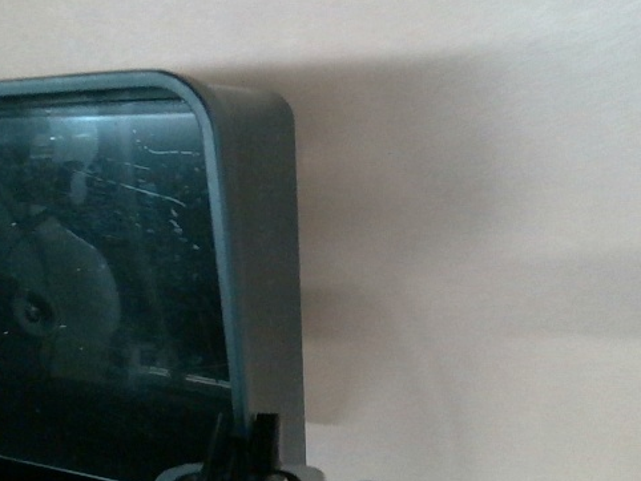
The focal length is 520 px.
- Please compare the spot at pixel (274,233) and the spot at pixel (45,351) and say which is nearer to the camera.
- Going with the spot at pixel (274,233).
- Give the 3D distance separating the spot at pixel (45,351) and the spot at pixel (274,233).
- Straight line: 17.7 cm.
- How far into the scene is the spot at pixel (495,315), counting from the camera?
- Estimated at 24.1 cm.
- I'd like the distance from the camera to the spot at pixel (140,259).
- 24.1 cm, roughly.
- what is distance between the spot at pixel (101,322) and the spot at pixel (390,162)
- I get 16.5 cm.
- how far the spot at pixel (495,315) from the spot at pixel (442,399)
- ~5.4 cm
